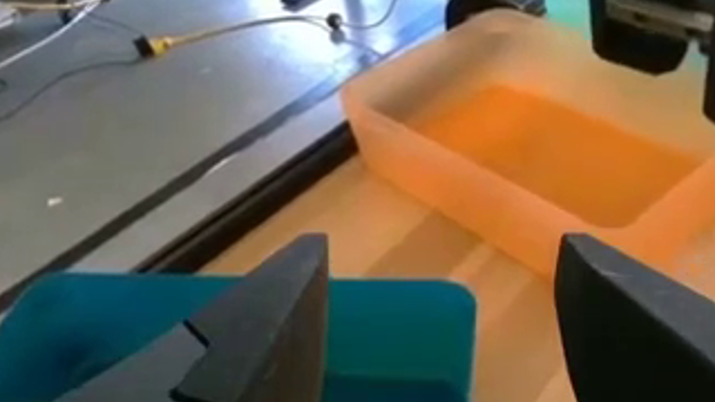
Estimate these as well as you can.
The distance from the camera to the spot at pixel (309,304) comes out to 8.8 cm.
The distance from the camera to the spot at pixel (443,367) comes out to 40.3 cm.
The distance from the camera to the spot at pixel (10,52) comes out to 327.0 cm.
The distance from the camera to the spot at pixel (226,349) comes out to 7.2 cm.
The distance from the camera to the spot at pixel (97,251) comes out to 200.3 cm.
